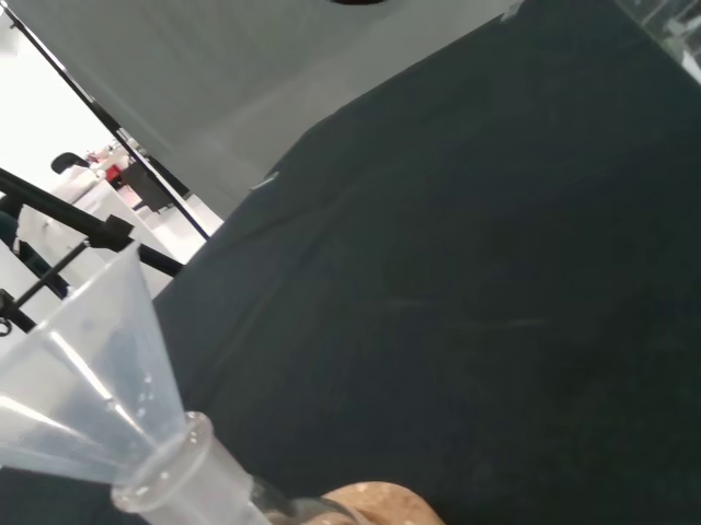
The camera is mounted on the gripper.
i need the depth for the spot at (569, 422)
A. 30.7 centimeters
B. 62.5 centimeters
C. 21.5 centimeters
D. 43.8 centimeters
C.
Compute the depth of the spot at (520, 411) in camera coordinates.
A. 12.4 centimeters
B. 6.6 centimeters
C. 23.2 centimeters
C.
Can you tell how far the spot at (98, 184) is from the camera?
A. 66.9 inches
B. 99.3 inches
B.
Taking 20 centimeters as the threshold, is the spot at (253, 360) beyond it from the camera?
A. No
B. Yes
B.
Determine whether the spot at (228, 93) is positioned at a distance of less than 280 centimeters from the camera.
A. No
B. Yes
B.
